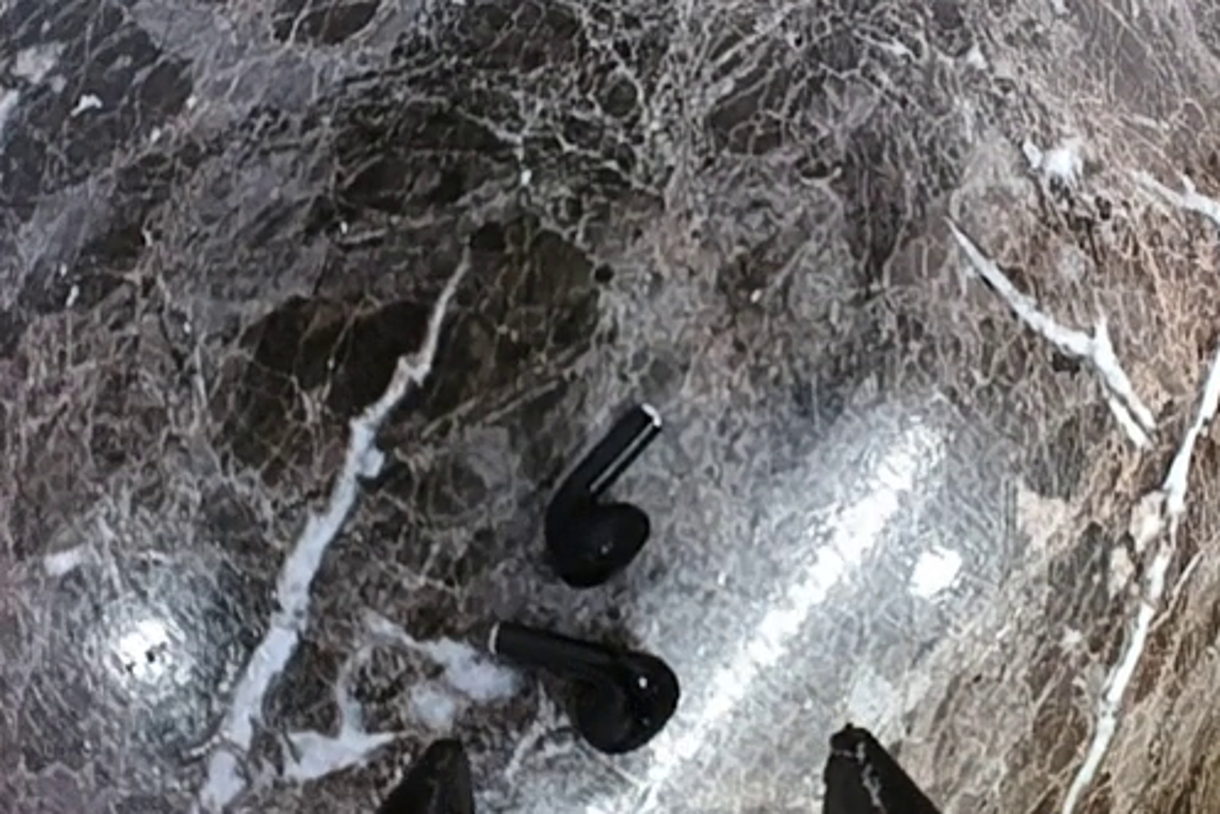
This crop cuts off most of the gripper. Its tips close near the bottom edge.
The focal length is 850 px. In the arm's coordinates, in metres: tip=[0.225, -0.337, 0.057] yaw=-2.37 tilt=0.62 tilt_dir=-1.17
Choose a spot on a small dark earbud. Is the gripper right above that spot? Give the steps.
Small dark earbud: pixel (591, 539)
Spot straight below the gripper: (601, 704)
Error right in the image ≈ -0.002 m
Error up in the image ≈ 0.027 m
Image right, in the arm's axes = (cos(yaw), sin(yaw)) = (cos(-2.37), sin(-2.37)) = (-0.717, -0.697)
Image up, in the arm's axes = (-sin(yaw), cos(yaw)) = (0.697, -0.717)
Move = error right × image right + error up × image up = -0.002 × (-0.717, -0.697) + 0.027 × (0.697, -0.717) = (0.020, -0.018) m
Goal = tip + move = (0.225, -0.337) + (0.020, -0.018) = (0.245, -0.355) m
Distance to move = √(0.020² + (-0.018)²) = 0.027 m
Lined up (within 0.02 m)? 0.027 ≥ 0.02, so no
